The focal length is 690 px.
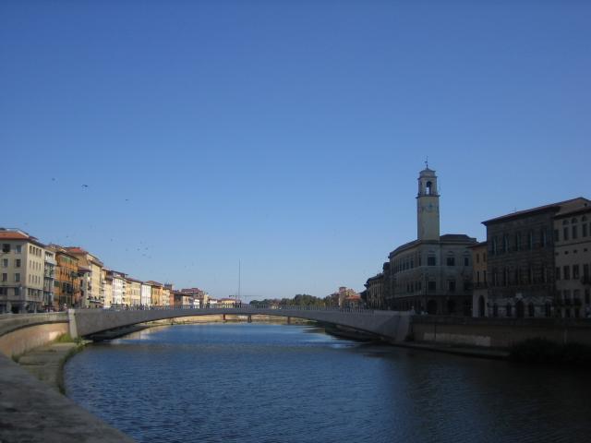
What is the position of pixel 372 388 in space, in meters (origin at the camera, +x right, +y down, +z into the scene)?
(4.41, 9.53, 39.69)

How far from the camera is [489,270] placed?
74.8 m

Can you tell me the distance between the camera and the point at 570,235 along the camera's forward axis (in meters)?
60.8

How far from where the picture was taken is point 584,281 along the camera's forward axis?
191 ft

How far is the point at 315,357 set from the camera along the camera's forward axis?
198 ft

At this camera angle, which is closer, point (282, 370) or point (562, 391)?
point (562, 391)

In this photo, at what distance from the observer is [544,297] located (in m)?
64.2

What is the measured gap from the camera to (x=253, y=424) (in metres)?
28.0

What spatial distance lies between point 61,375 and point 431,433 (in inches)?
910

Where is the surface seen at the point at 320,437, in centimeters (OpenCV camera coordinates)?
(94, 796, 2564)

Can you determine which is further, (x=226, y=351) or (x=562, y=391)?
(x=226, y=351)

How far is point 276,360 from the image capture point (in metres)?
56.9

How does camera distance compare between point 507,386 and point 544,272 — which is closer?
point 507,386

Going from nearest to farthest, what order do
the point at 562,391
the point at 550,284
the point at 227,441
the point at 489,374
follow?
the point at 227,441 < the point at 562,391 < the point at 489,374 < the point at 550,284

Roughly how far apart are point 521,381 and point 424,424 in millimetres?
14341

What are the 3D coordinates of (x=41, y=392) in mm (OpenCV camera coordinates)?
(-5592, 3765, 15266)

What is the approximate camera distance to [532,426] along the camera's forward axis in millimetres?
27328

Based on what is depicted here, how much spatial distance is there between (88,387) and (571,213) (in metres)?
43.2

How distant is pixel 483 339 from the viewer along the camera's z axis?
199 ft

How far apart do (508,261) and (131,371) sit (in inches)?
1616

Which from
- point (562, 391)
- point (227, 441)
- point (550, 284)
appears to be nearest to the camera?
point (227, 441)

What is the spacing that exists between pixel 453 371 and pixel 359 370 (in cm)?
663

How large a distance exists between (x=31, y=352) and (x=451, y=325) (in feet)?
124
